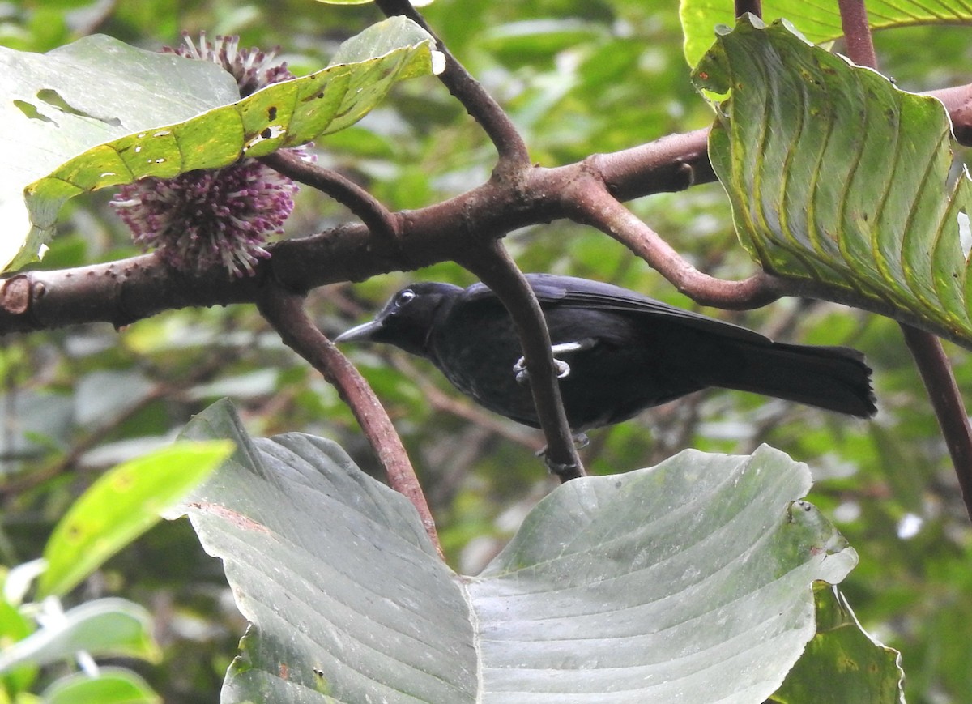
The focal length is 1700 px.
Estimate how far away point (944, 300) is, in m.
0.61
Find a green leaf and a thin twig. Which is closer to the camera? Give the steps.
Green leaf: at (123, 509), depth ≈ 47.4 cm
Thin twig: at (348, 391), depth ≈ 66.3 cm
Depths: 47.4 < 66.3
Closer: green leaf
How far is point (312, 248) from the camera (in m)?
0.70
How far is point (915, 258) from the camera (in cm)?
60.7
